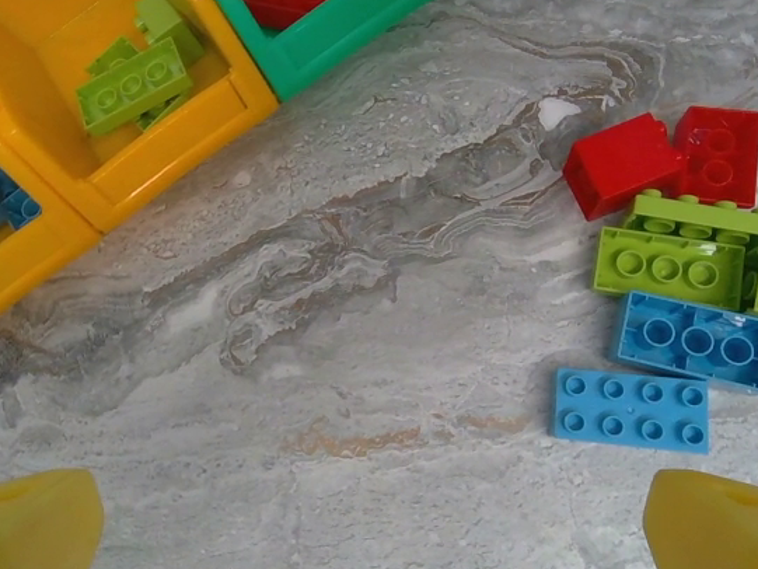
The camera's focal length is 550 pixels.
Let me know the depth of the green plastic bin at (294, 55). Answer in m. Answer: Its depth is about 0.29m.
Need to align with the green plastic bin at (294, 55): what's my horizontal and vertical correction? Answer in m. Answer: 0.04m to the left and 0.06m up in the gripper frame.
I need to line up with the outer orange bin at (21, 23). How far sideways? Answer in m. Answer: I'd say 0.22m to the left.
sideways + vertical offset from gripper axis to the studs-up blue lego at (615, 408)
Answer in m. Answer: The in-plane displacement from the gripper axis to the studs-up blue lego at (615, 408) amounts to 0.11m to the right and 0.08m down.
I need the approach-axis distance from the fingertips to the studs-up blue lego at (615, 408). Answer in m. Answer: It's 0.13m.
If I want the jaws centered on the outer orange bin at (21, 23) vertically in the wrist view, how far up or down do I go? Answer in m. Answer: Just 0.08m up.
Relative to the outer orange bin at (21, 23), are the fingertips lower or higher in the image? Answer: The fingertips are lower in the image.
